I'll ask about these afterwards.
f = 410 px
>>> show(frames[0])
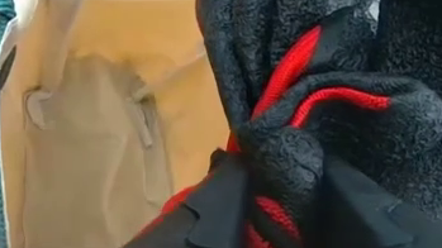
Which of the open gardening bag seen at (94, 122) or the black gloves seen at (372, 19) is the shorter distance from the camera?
The black gloves
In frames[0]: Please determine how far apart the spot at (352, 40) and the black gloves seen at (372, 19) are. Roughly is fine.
1 cm
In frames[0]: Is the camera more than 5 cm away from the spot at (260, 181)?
Yes
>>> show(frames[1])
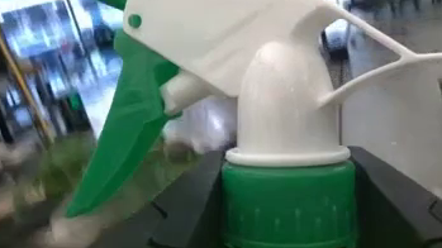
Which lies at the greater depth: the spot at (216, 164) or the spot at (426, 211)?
The spot at (216, 164)
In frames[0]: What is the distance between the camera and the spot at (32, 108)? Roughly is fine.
23 cm
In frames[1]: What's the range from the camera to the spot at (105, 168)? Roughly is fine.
12 cm
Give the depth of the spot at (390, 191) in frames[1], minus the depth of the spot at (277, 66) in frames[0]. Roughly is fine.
-2 cm
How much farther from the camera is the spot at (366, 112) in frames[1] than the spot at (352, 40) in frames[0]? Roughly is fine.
272 cm
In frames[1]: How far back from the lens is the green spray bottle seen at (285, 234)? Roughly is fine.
8 cm
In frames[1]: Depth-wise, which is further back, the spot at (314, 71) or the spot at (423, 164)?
The spot at (423, 164)
